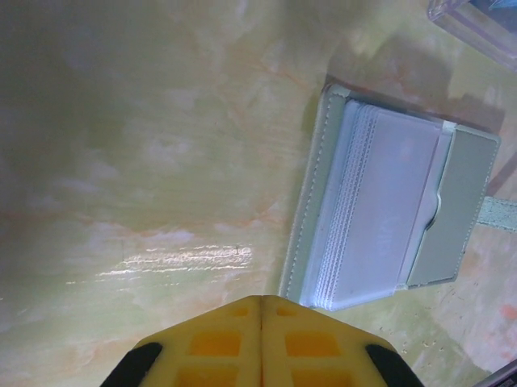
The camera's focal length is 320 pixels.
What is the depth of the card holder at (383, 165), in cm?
15.4
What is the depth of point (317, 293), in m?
0.15
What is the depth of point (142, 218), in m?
0.11
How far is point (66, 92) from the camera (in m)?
0.09
